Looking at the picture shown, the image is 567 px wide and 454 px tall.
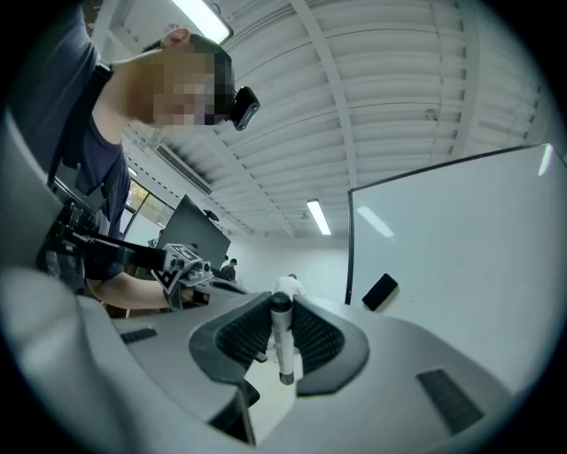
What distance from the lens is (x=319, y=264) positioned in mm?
3425

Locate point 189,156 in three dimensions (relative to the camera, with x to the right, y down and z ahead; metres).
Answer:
(-1.891, -1.369, 2.207)

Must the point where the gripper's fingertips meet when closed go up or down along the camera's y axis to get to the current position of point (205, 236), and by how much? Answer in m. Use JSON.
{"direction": "down", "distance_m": 0.085}

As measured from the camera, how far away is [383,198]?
18.05 inches

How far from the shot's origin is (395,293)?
29.3 cm

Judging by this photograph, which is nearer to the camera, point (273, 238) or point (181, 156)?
point (181, 156)

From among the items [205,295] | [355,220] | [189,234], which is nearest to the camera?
[205,295]

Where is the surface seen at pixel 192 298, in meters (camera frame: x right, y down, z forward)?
(-0.159, 0.131, 0.192)

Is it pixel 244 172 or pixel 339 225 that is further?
pixel 339 225

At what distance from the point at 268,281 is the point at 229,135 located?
3.669 meters

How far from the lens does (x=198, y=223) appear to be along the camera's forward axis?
1222 millimetres

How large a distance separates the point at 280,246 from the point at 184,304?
4.094 m

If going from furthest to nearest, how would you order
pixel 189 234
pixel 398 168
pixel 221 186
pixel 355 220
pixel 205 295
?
pixel 221 186
pixel 398 168
pixel 189 234
pixel 355 220
pixel 205 295

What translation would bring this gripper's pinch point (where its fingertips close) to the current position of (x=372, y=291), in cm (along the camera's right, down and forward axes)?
(27.3, 14.6, 22.0)

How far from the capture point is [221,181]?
2754 mm

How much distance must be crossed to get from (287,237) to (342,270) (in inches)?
77.22

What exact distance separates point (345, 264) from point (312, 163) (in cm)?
257.7

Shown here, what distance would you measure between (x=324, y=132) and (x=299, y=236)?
10.207 ft

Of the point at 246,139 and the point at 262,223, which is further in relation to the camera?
the point at 262,223

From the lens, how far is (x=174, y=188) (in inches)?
137.86

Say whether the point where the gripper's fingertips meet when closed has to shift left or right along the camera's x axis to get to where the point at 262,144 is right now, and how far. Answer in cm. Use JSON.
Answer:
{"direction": "left", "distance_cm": 28.8}

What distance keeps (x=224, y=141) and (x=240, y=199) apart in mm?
1585

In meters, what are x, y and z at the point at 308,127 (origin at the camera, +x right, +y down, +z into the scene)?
(0.325, -1.207, 1.433)

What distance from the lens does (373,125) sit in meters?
1.166

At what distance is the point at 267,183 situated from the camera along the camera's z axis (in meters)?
2.544

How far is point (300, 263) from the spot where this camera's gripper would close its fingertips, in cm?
374.7

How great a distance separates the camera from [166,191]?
3.819m
